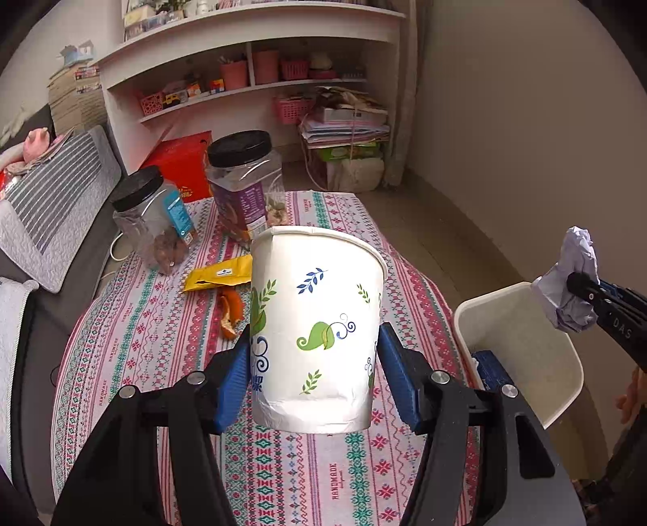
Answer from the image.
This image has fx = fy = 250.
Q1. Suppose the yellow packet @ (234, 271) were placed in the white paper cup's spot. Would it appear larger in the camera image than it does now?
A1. Yes

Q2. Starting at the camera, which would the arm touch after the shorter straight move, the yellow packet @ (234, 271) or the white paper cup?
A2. The white paper cup

